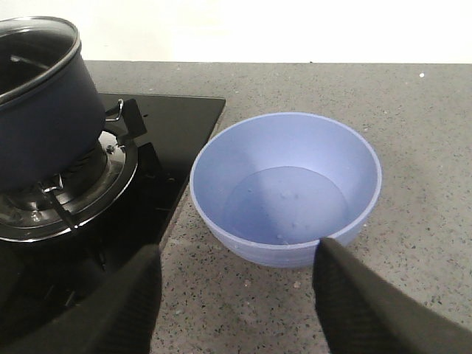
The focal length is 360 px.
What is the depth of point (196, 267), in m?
0.315
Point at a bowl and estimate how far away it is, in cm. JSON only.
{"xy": [284, 181], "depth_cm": 34.9}
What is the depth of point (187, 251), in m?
0.327
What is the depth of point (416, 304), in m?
0.077
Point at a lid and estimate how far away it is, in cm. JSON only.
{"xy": [37, 44], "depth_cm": 34.9}
